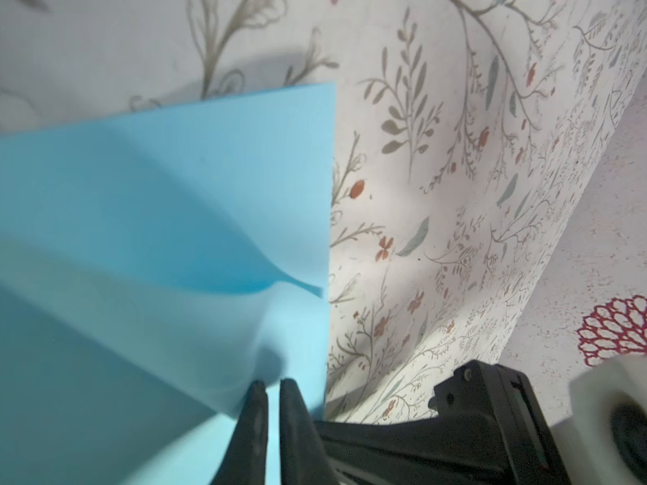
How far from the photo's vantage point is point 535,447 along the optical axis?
0.13 m

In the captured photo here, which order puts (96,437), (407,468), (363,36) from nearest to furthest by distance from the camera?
(96,437)
(363,36)
(407,468)

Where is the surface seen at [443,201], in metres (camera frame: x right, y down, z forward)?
(0.062, -0.021, 0.158)

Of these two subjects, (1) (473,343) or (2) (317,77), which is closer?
(2) (317,77)

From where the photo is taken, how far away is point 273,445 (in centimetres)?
11.2

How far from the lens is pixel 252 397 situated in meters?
0.08

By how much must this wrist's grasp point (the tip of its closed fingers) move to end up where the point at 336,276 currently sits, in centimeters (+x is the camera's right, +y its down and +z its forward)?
(2.2, -3.8, 1.7)

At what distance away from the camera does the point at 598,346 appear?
0.60 meters

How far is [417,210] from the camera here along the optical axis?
0.14m

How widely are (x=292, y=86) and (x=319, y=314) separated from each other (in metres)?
0.07

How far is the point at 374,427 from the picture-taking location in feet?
0.42

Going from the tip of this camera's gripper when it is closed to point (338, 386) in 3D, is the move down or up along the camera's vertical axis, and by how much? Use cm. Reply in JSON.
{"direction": "down", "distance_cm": 2.1}

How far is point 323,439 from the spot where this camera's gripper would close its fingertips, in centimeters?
5.0

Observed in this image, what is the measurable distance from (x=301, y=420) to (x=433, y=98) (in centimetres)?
11.7

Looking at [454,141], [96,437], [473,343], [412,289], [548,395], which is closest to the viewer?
[96,437]

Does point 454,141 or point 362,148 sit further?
point 454,141

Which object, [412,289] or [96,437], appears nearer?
[96,437]

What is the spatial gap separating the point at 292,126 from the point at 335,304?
0.07 m

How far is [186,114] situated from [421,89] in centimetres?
8.9

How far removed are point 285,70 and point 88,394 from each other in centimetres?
8.5

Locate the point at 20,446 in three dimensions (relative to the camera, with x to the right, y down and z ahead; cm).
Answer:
(-6.3, 4.0, 4.7)

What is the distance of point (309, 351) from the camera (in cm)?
10.9

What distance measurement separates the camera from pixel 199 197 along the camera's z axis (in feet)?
0.19

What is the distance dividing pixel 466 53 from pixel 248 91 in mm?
104

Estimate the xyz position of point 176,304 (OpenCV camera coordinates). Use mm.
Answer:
(-36, 14, 62)

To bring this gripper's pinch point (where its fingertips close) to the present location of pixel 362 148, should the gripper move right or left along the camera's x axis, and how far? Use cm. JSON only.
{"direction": "right", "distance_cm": 3.0}

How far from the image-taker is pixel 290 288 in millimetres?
89
